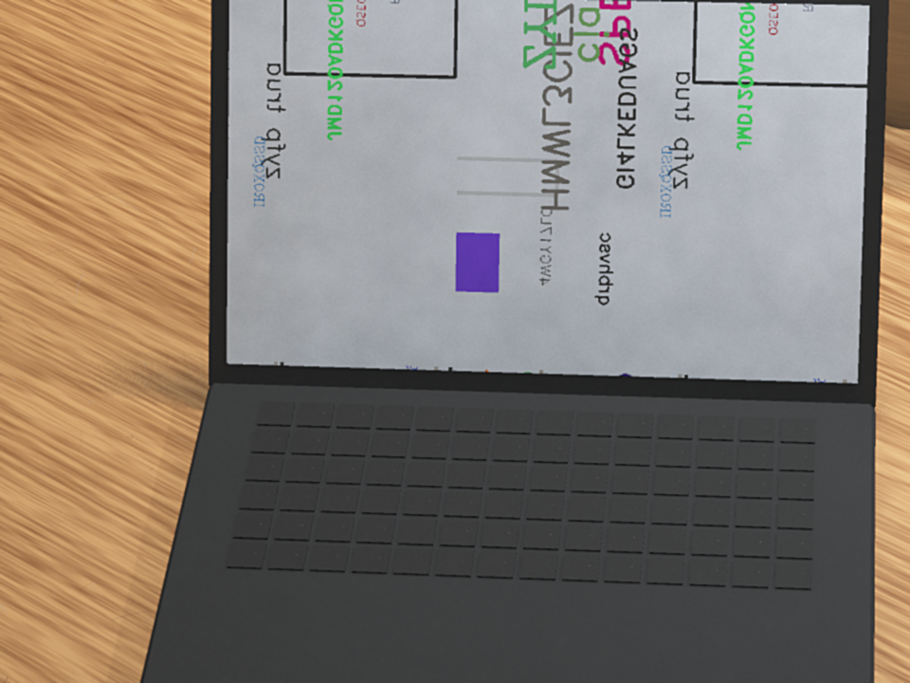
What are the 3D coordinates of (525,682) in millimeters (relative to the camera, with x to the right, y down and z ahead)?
(31, 148, 1416)

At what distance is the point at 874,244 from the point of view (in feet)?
5.02

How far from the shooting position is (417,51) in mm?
1541

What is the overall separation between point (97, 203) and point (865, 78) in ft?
1.38

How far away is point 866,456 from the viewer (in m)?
1.51

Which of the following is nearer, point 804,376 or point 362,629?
point 362,629

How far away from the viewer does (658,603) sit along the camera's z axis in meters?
1.45

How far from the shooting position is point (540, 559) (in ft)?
4.82

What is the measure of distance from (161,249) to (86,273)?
1.61 inches

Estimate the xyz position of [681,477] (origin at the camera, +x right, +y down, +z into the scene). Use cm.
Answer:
(10.4, 6.3, 150.6)

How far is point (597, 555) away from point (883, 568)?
0.13 m

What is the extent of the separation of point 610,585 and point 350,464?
0.14 metres

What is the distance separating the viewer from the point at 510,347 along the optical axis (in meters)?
1.55

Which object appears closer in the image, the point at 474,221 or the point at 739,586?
the point at 739,586

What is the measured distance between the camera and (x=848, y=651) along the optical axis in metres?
1.42

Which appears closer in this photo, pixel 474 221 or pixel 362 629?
pixel 362 629

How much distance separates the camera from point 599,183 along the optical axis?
1539mm

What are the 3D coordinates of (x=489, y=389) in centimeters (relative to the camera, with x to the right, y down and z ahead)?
(1.7, 2.3, 155.8)

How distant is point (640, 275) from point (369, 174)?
137 millimetres

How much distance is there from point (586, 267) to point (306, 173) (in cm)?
14.0

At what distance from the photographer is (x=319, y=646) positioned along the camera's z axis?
56.60 inches
